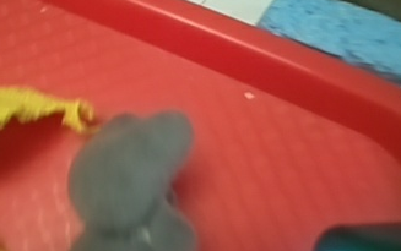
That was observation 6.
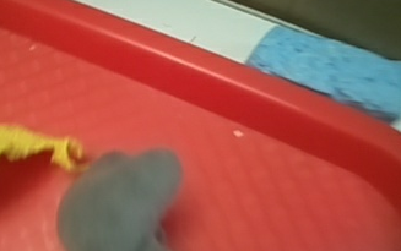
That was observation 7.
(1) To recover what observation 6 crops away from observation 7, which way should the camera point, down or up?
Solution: up
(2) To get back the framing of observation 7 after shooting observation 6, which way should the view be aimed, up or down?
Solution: up
